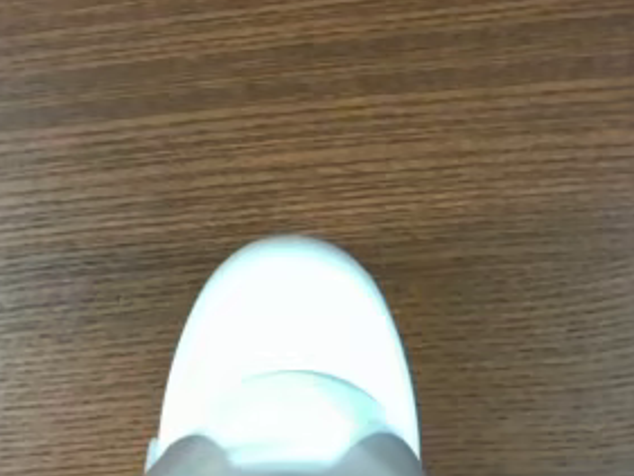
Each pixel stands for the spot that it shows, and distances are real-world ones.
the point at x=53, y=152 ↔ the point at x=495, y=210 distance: 4 inches
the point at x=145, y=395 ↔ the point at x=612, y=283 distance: 5 inches
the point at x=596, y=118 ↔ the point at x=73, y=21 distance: 5 inches
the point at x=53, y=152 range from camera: 7 inches
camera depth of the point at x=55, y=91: 7 inches
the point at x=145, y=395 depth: 7 inches
